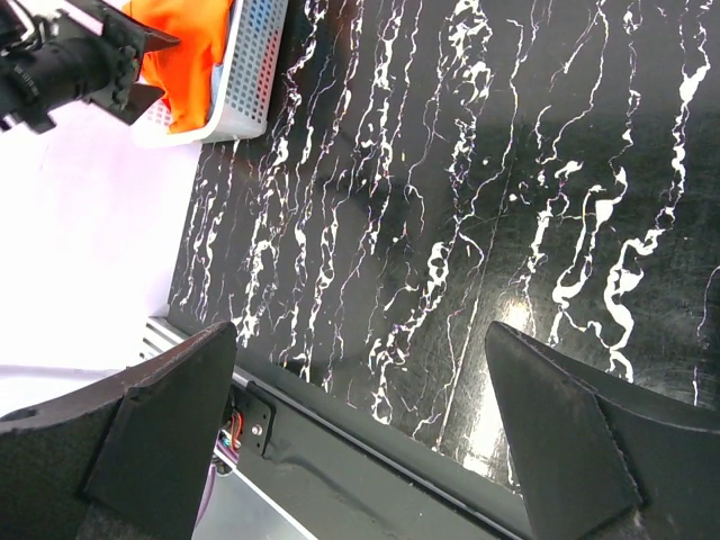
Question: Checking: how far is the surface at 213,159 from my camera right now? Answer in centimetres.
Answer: roughly 76.4 centimetres

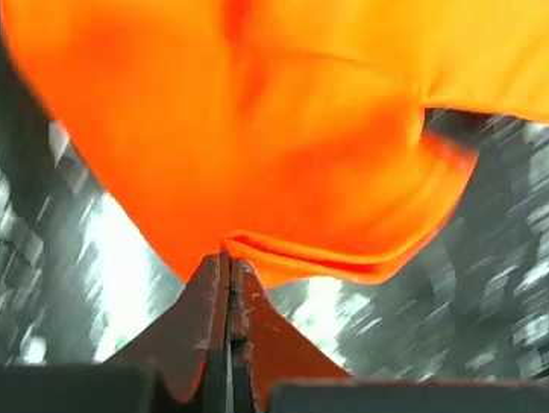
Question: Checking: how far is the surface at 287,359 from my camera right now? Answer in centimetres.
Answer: roughly 8.5 centimetres

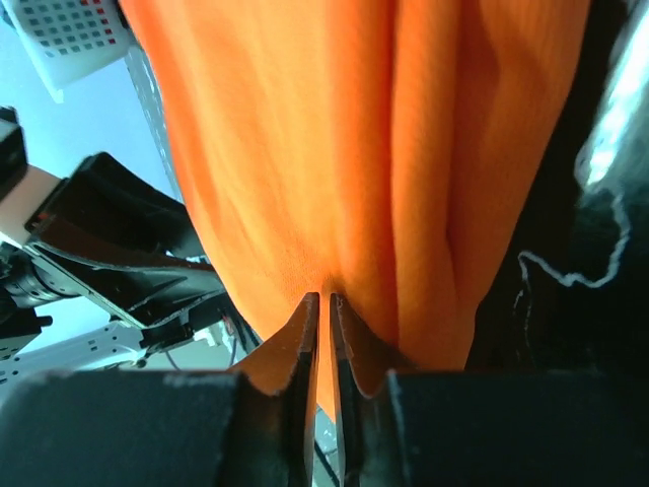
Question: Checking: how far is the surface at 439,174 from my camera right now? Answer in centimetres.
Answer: roughly 8.3 centimetres

